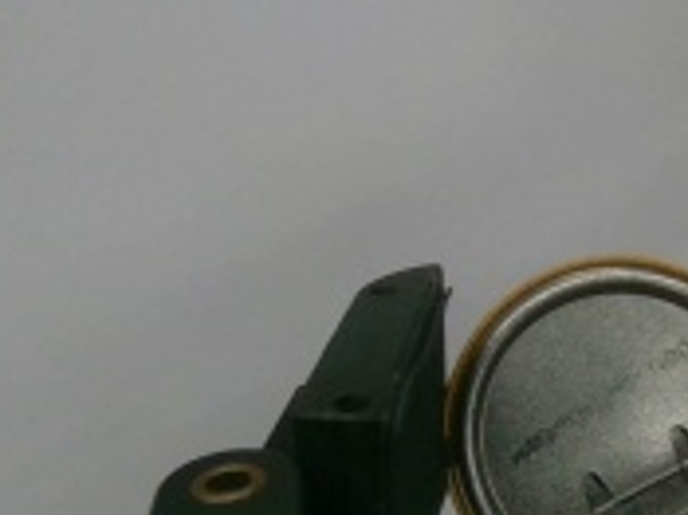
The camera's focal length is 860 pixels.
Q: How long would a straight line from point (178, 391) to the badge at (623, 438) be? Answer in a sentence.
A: The vector from point (178, 391) to the badge at (623, 438) has a length of 12.7 cm.
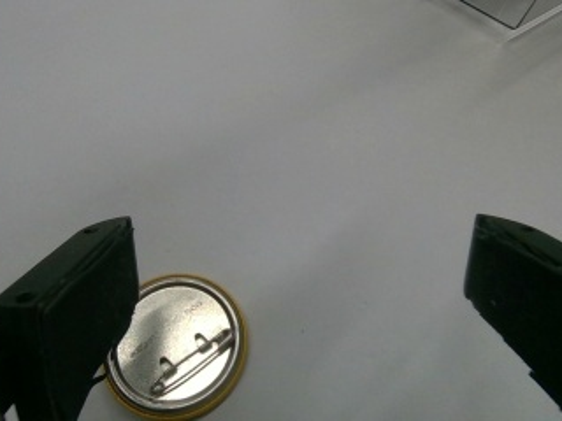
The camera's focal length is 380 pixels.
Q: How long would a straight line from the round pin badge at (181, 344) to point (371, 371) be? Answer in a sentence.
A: The vector from the round pin badge at (181, 344) to point (371, 371) has a length of 6.2 cm.
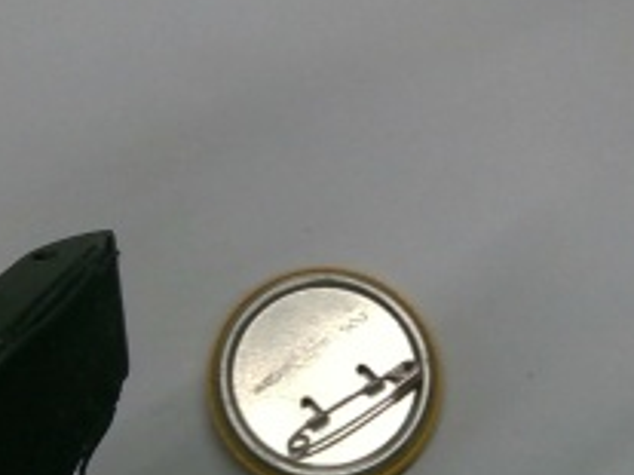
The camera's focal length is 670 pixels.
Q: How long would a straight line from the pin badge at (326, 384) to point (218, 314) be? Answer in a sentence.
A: The vector from the pin badge at (326, 384) to point (218, 314) has a length of 2.7 cm.
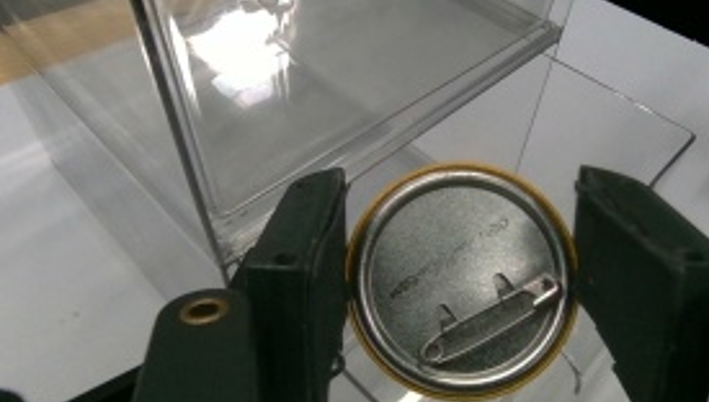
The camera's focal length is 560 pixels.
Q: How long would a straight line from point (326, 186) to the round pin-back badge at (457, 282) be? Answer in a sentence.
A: The vector from point (326, 186) to the round pin-back badge at (457, 282) has a length of 2.9 cm.
